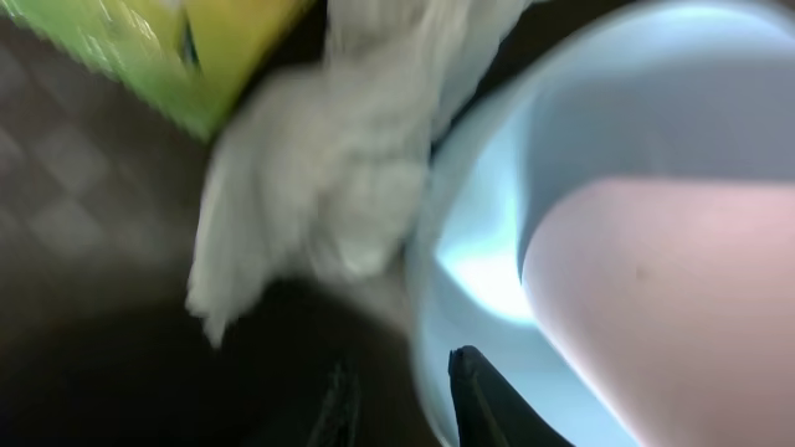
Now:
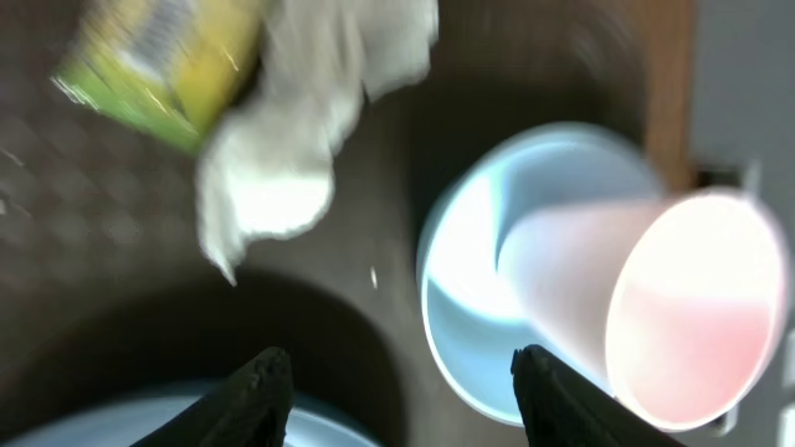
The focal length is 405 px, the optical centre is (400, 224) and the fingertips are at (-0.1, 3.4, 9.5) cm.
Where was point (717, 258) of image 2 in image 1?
out of view
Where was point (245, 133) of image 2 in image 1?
[305, 100]
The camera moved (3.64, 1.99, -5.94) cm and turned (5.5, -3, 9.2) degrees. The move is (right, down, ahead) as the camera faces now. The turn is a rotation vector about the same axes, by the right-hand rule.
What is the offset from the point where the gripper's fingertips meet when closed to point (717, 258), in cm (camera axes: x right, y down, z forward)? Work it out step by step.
In image 1: out of view, so can't triangulate
Estimated depth ≈ 13.6 cm
Right of the camera ≈ 10.8 cm
Down from the camera ≈ 1.2 cm
Offset = (right, down, depth) - fingertips = (10.8, 1.2, 13.6) - (-0.1, 3.4, 9.5) = (10.9, -2.2, 4.1) cm
Would closing now pinch that exact spot? no
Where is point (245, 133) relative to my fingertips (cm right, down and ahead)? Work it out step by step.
In image 1: (305, 100)
Lens distortion: small
Without the rotation = (305, 100) rotated by (-5.5, 3, -9.2) degrees = (314, 157)
Disparity in x = 314 - 245 = 69 px
Pixels from centre = 314 - 400 = -86 px
Depth = (focal length * move right - pixels from centre * move ahead) / disparity = (405 * 3.64 - (-86) * (-5.94)) / 69 = (1474.2 - 510.84) / 69 = 963.36 / 69 = 14.0 cm
Right of the camera = (x - centre x) * depth / focal length = (245 - 400) * 14.0 / 405 = -5.4 cm
Down from the camera = (y - centre y) * depth / focal length = (133 - 224) * 14.0 / 405 = -3.1 cm
Offset = (right, down, depth) - fingertips = (-5.4, -3.1, 14.0) - (-0.1, 3.4, 9.5) = (-5.3, -6.5, 4.5) cm
Would closing now pinch that exact spot? no
